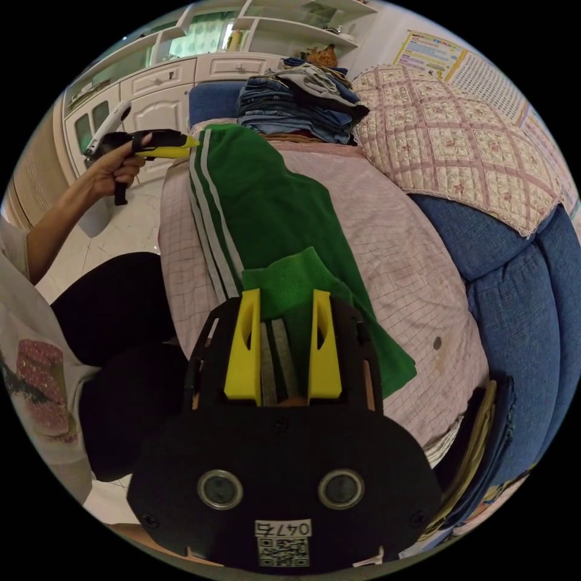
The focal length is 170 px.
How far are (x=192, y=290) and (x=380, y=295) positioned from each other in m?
0.369

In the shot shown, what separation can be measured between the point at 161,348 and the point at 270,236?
277 mm

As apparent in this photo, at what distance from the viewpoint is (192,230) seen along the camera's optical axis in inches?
11.68

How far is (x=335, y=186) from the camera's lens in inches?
18.60

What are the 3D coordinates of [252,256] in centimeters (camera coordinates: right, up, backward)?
(-6.8, 6.5, -27.8)

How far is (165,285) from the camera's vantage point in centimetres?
26.0

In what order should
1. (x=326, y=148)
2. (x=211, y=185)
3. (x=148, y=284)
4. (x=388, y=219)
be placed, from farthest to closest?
(x=326, y=148), (x=388, y=219), (x=211, y=185), (x=148, y=284)

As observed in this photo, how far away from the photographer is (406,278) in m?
0.374

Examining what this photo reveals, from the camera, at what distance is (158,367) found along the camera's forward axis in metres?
0.196

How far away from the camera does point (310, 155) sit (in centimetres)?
54.1

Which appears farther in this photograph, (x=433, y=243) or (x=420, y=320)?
(x=433, y=243)

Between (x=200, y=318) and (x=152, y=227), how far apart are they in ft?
5.101

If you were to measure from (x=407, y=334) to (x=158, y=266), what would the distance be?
0.540m

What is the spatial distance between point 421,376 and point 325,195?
19.13 inches

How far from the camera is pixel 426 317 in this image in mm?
343

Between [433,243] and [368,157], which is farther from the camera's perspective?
[368,157]

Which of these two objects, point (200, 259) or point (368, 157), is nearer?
point (200, 259)

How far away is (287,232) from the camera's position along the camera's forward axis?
12.09 inches

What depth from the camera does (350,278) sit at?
0.298m

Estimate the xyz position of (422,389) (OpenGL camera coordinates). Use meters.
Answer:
(0.285, -0.207, -0.271)

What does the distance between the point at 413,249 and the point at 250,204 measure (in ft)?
1.552

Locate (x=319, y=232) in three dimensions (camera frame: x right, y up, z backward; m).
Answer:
(0.055, 0.128, -0.328)

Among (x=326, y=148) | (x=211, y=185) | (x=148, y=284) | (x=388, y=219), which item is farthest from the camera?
(x=326, y=148)
